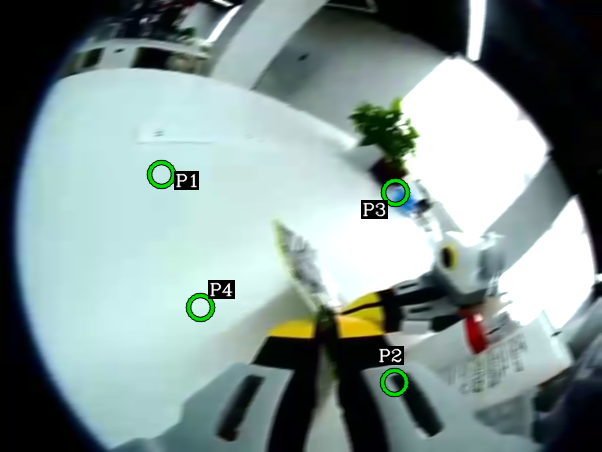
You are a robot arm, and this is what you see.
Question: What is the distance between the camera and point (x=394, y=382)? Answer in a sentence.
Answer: Point (x=394, y=382) lies at roughly 48mm from the camera.

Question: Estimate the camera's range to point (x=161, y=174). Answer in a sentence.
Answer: The camera is separated from point (x=161, y=174) by 174mm.

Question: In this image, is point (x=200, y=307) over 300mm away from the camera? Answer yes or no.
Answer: no

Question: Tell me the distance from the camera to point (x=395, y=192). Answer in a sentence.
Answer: Judging by eye, point (x=395, y=192) is 747mm from the camera.

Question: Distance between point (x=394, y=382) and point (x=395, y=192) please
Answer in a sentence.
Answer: From point (x=394, y=382) to point (x=395, y=192) it is 779mm.

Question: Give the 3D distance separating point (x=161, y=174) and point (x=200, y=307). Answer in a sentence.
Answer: The vector from point (x=161, y=174) to point (x=200, y=307) has a length of 166mm.

